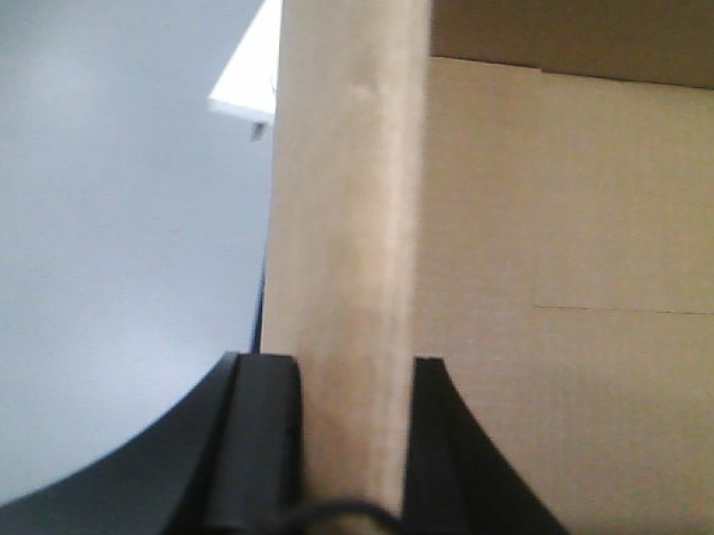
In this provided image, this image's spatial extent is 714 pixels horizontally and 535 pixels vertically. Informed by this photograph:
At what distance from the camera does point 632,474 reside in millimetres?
338

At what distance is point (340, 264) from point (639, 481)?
0.307 meters

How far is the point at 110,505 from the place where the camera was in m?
0.065

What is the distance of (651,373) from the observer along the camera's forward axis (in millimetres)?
350

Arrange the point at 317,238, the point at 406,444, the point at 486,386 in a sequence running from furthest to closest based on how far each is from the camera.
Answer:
the point at 486,386
the point at 317,238
the point at 406,444

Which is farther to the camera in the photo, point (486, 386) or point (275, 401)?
point (486, 386)

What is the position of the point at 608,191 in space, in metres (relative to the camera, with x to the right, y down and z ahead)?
(0.139, -0.042, 0.364)

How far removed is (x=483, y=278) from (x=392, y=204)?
10.25 inches

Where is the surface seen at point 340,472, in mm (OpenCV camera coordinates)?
(-2, 26, 82)

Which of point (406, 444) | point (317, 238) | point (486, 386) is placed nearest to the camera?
point (406, 444)

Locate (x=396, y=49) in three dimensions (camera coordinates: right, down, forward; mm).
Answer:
(5, -30, 89)

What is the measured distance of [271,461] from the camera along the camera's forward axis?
8.5 cm

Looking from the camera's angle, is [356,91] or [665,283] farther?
[665,283]

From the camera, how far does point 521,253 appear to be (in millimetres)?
343

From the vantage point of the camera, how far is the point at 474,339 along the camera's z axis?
331mm

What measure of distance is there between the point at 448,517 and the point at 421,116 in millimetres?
50

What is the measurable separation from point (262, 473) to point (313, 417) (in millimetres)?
13

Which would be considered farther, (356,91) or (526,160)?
(526,160)

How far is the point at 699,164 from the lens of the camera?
0.384 meters

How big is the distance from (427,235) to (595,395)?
0.120 meters

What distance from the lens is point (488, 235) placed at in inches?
13.43

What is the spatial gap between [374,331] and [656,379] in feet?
1.034

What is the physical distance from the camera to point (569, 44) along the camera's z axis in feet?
1.101
